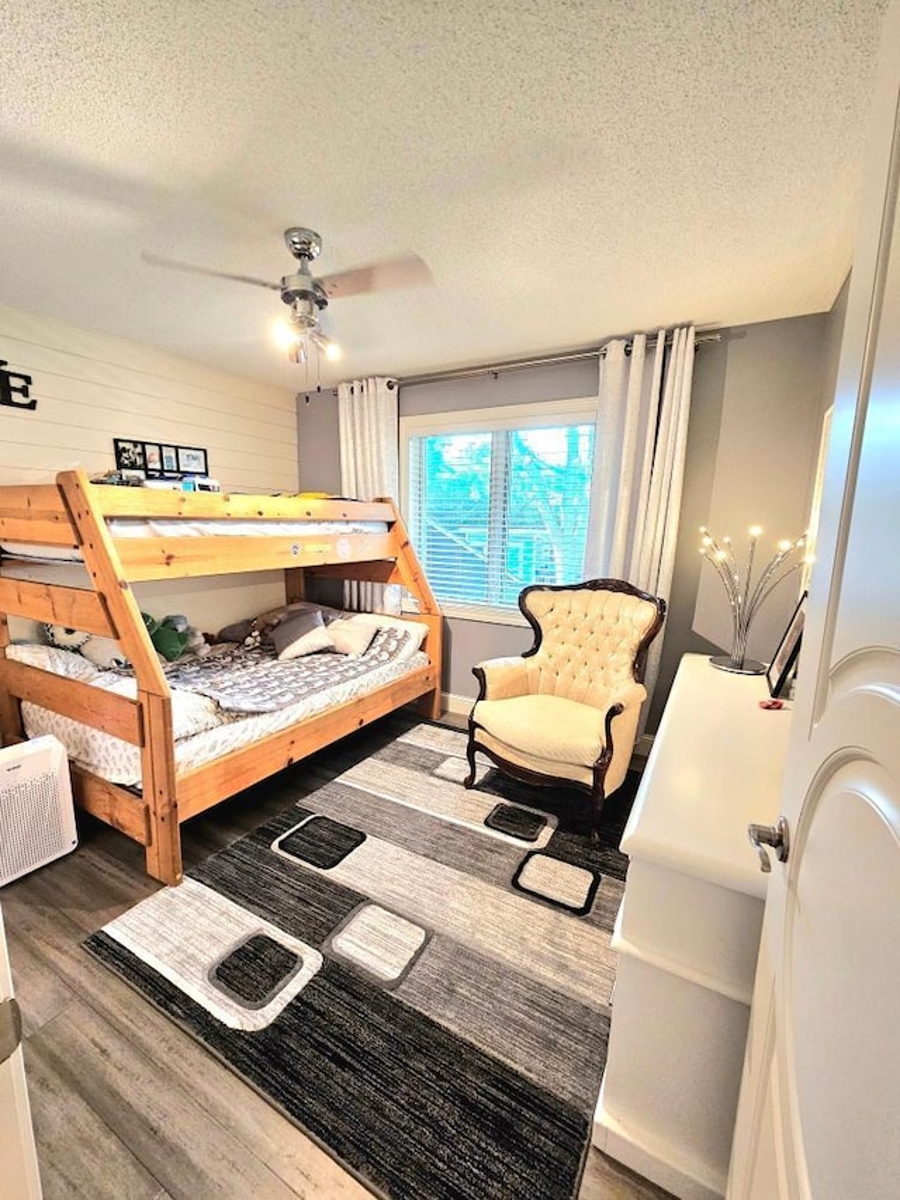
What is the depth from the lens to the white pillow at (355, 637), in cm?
345.4
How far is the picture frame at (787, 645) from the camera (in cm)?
187.3
